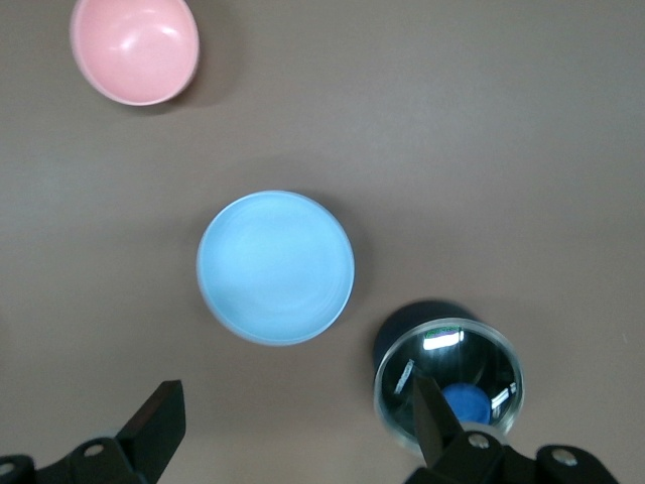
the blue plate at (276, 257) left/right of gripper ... left
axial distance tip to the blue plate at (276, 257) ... 349 mm
